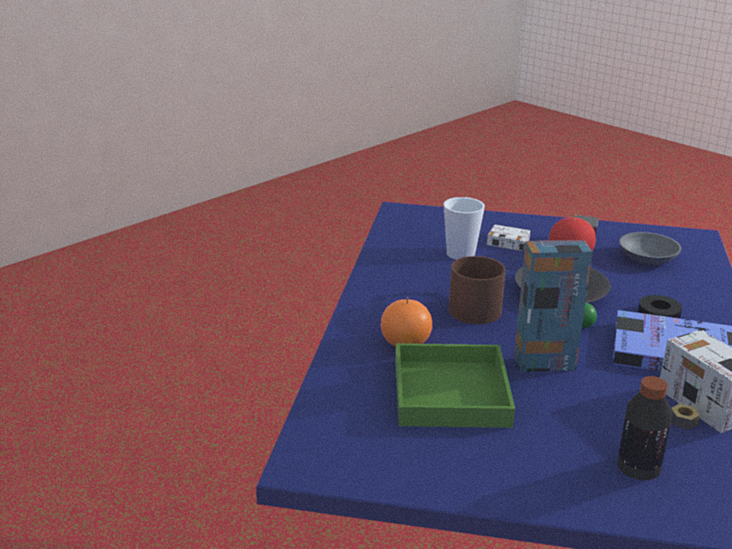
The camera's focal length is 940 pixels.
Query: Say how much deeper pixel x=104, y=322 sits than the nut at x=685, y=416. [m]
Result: 1.82
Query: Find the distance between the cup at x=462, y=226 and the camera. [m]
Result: 1.64
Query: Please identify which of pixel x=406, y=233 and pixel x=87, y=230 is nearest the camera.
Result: pixel x=406, y=233
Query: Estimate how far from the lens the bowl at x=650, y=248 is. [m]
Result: 1.73
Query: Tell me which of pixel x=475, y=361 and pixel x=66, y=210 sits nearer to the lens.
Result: pixel x=475, y=361
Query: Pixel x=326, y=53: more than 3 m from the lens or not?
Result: Yes.
